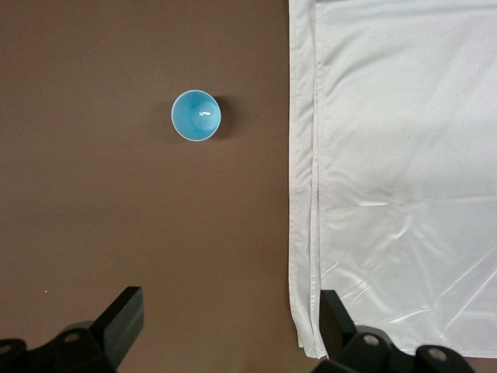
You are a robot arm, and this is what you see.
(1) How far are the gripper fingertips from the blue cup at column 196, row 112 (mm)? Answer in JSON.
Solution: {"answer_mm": 434}
